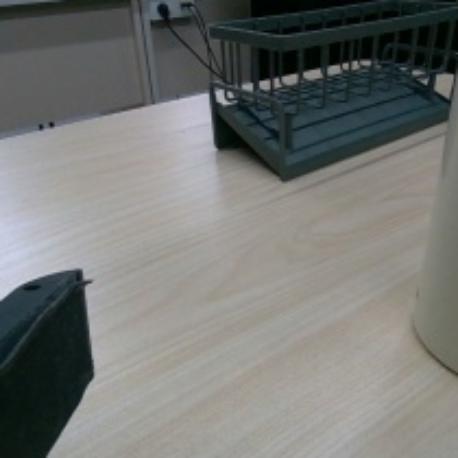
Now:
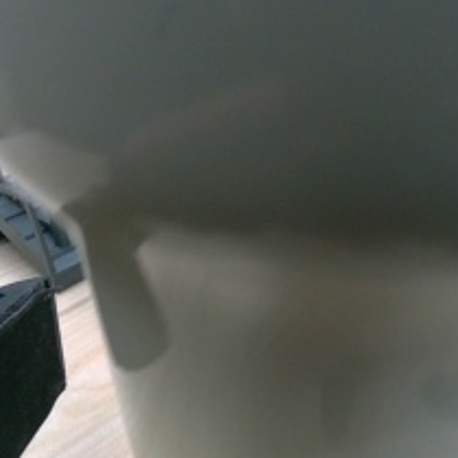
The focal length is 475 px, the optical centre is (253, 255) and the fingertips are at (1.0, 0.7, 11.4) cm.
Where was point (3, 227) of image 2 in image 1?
[243, 133]
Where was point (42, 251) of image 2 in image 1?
[277, 149]
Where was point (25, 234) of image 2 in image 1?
[263, 136]
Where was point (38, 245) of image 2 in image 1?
[278, 143]
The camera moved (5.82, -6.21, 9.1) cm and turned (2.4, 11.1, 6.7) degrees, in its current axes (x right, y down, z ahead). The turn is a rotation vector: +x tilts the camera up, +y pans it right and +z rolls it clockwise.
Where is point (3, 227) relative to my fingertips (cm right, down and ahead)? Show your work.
Same point in image 1: (243, 133)
Lens distortion: small
Without the rotation = (243, 133) rotated by (-2.4, -11.1, -6.7) degrees = (137, 159)
Shift in x = 137 − 3 = 134 px
Pixels from centre = 137 − 253 = -116 px
Depth = (focal length × move right − pixels from centre × move ahead) ÷ shift = (475 × 5.82 − (-116) × 9.1) ÷ 134 = (2764.5 − (-1055.6)) ÷ 134 = 3820.1 ÷ 134 = 28.5 cm
Right of the camera = (x − centre x) × depth ÷ focal length = (3 − 253) × 28.5 ÷ 475 = -15.0 cm
Down from the camera = (y − centre y) × depth ÷ focal length = (227 − 255) × 28.5 ÷ 475 = -1.7 cm
From the fingertips = (right, down, depth) − fingertips = (-15.0, -1.7, 28.5) − (1.0, 0.7, 11.4) = (-16.0, -2.4, 17.1) cm
Would closing now pinch that exact spot? no
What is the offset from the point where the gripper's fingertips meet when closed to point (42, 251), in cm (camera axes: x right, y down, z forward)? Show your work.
Same point in image 1: (277, 149)
Lens distortion: small
Without the rotation = (277, 149) rotated by (-2.4, -11.1, -6.7) degrees = (173, 172)
Shift in x = 173 − 42 = 131 px
Pixels from centre = 173 − 253 = -80 px
Depth = (focal length × move right − pixels from centre × move ahead) ÷ shift = (475 × 5.82 − (-80) × 9.1) ÷ 131 = (2764.5 − (-728)) ÷ 131 = 3492.5 ÷ 131 = 26.7 cm
Right of the camera = (x − centre x) × depth ÷ focal length = (42 − 253) × 26.7 ÷ 475 = -11.9 cm
Down from the camera = (y − centre y) × depth ÷ focal length = (251 − 255) × 26.7 ÷ 475 = -0.2 cm
From the fingertips = (right, down, depth) − fingertips = (-11.9, -0.2, 26.7) − (1.0, 0.7, 11.4) = (-12.9, -0.9, 15.3) cm
Would closing now pinch that exact spot? no
